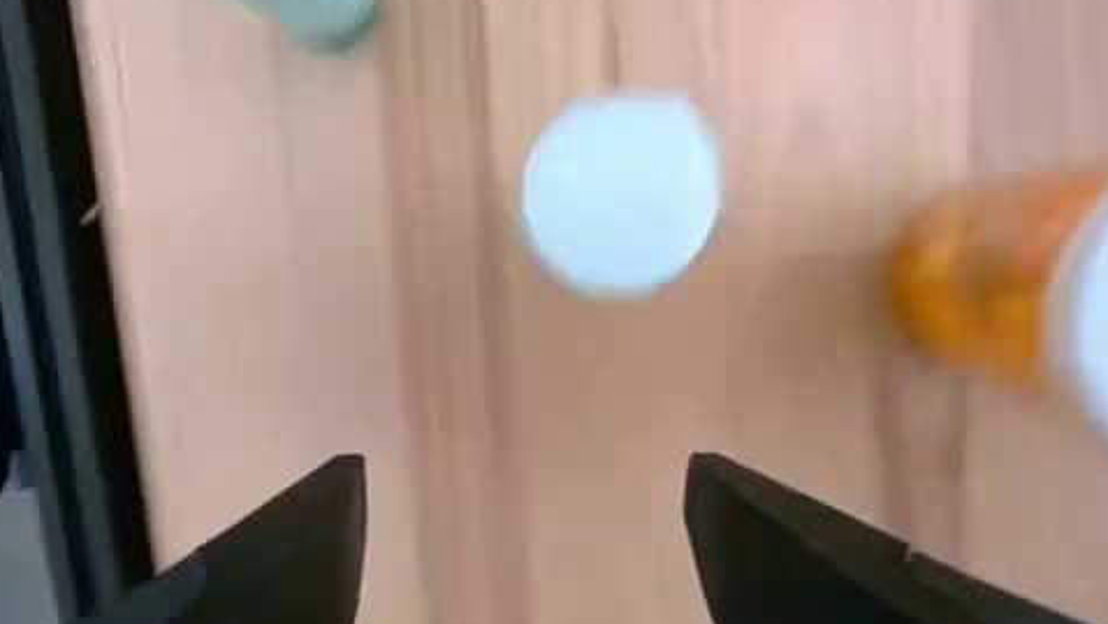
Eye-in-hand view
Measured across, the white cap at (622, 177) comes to 25 millimetres.
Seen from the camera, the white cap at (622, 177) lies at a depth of 96 millimetres.
